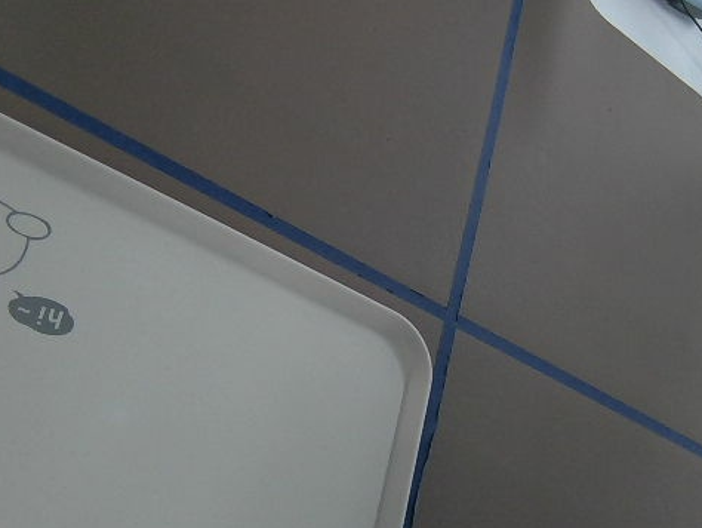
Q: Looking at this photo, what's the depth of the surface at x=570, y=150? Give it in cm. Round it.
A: Estimated at 57 centimetres.
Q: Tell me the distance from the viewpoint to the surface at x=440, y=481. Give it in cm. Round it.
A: 39 centimetres from the camera.
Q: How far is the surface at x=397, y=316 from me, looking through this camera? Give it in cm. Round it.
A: It's about 41 centimetres away.
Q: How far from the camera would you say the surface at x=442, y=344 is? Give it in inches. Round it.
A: The camera is 17 inches from the surface at x=442, y=344.
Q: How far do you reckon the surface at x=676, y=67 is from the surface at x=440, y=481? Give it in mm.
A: Straight line: 790 millimetres.
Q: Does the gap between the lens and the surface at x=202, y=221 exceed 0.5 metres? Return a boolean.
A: False
